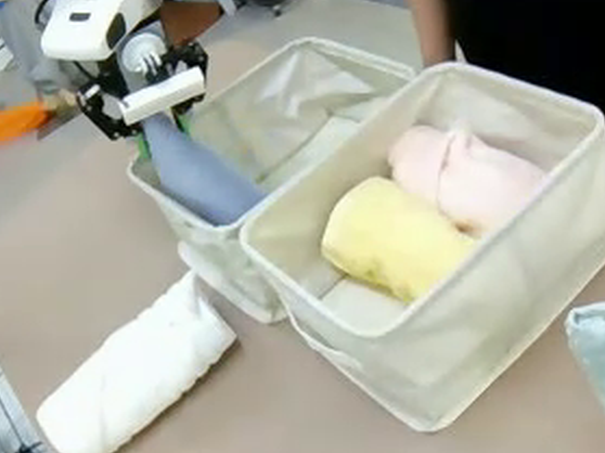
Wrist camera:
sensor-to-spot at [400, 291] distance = 68.6 cm
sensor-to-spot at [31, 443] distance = 103.2 cm
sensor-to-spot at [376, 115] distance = 75.3 cm
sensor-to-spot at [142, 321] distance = 77.2 cm
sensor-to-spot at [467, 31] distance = 83.4 cm
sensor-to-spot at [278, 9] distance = 327.1 cm
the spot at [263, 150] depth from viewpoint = 95.4 cm
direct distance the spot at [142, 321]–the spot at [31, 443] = 39.8 cm
